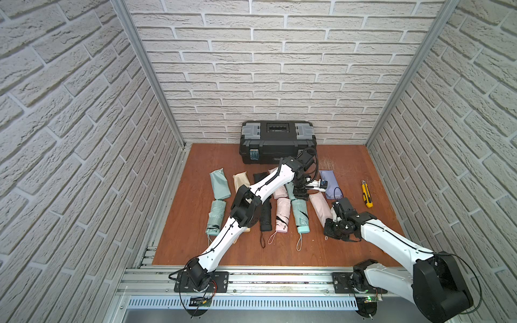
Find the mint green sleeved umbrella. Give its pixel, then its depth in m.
(300, 214), 0.903 m
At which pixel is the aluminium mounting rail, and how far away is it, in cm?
(242, 283), 76.7 cm
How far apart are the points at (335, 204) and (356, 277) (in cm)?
25.3
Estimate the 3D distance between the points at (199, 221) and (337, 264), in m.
0.633
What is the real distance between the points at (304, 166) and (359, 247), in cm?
43.9
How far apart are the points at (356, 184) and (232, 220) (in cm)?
72.3
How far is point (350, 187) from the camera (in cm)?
104.1
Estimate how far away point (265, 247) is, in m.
0.838
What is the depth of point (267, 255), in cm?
82.4
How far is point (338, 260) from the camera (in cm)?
81.5
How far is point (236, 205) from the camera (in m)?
0.666
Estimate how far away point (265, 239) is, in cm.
86.4
